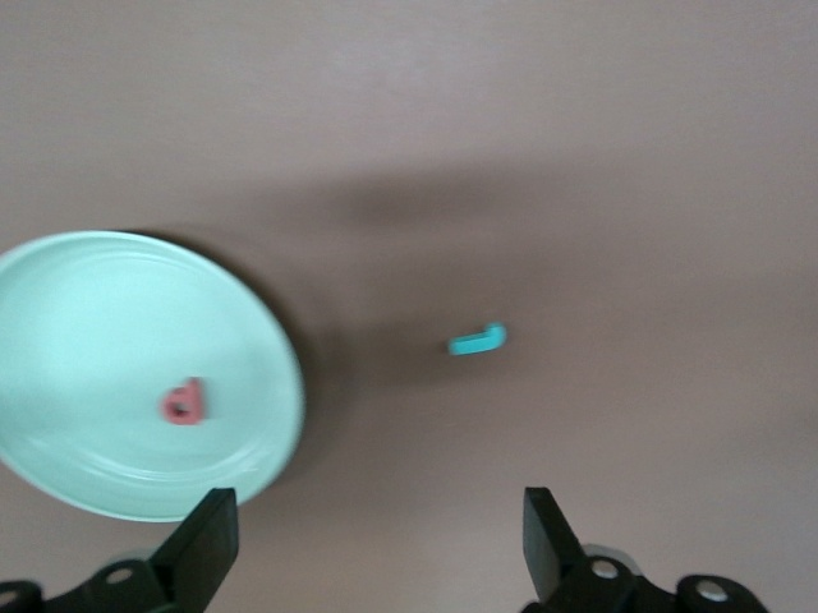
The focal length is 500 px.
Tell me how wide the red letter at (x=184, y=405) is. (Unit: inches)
1.1 inches.

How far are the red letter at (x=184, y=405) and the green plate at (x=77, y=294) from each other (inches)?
3.7 inches.

